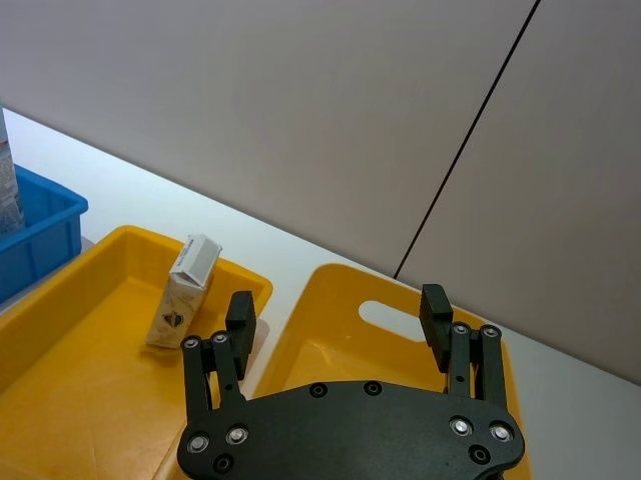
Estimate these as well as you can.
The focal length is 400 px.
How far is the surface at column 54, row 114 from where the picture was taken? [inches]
24.8 in
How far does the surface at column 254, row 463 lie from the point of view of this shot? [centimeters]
10.3 cm
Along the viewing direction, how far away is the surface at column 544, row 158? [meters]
0.468 m
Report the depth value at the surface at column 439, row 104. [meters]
0.471 m
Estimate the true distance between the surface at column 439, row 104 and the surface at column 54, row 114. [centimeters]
59.6 cm
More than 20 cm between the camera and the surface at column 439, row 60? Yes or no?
Yes
